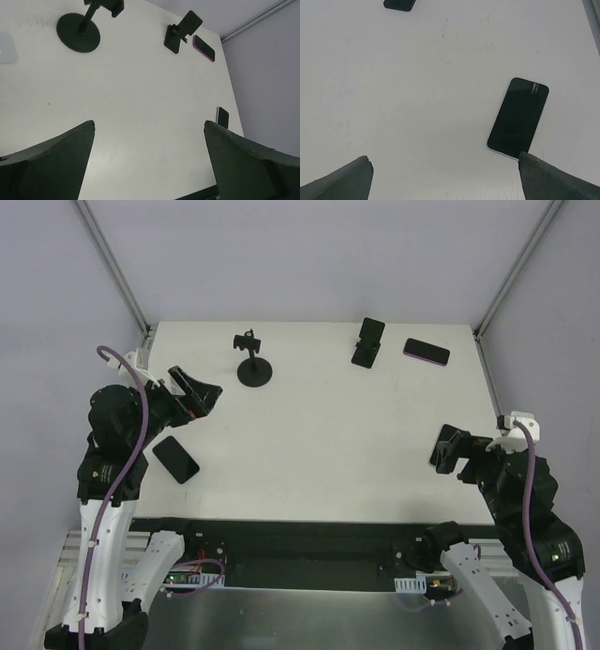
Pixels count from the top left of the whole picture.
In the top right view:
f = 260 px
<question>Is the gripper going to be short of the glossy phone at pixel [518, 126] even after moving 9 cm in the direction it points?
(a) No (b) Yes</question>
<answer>(b) Yes</answer>
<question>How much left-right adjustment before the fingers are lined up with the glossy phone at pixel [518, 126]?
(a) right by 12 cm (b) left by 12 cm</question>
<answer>(a) right by 12 cm</answer>
